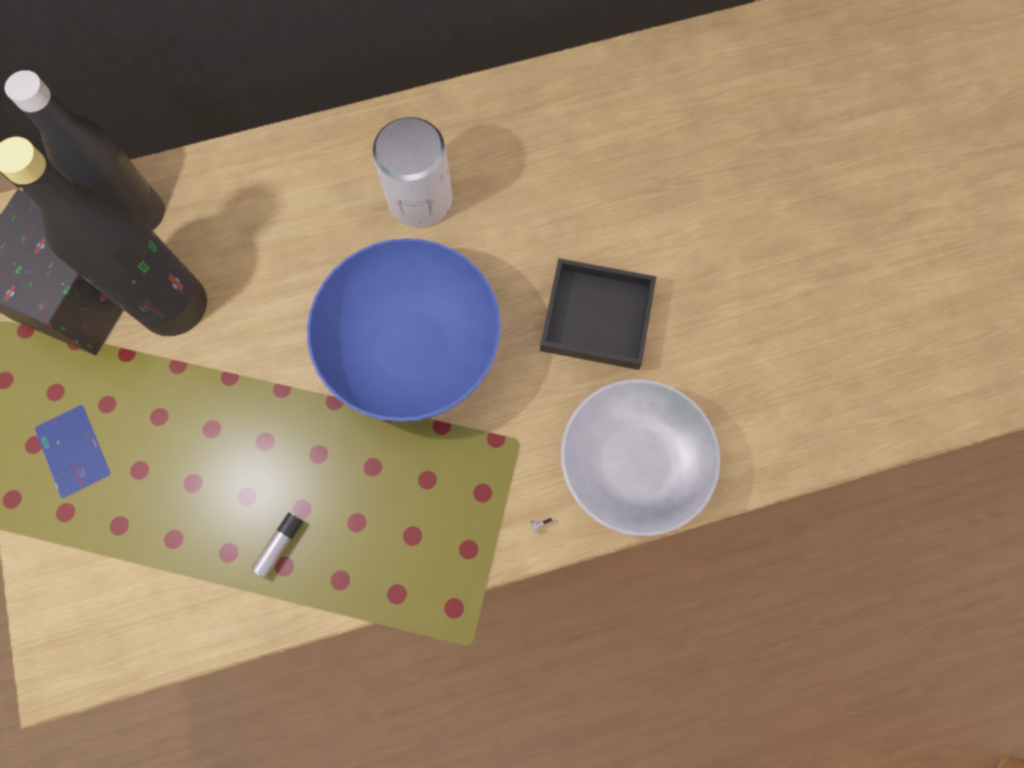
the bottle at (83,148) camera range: 31.1 inches
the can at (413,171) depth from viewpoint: 32.8 inches
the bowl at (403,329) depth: 35.4 inches
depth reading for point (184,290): 33.6 inches
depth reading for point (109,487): 33.6 inches
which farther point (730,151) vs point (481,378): point (730,151)
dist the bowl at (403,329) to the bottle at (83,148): 13.9 inches
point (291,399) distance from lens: 34.6 inches
